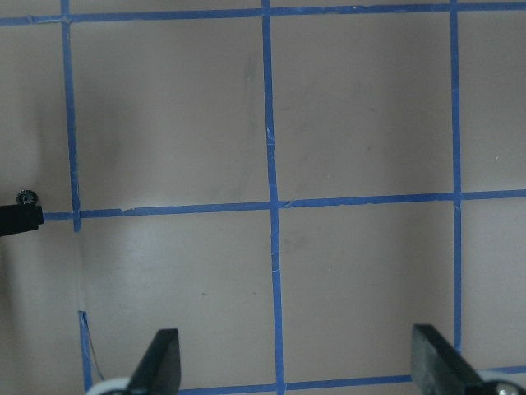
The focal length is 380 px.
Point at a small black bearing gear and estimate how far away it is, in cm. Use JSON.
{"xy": [26, 197], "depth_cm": 47.0}
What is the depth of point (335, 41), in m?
0.476
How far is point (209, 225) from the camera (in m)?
0.483
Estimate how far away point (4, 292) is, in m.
0.477
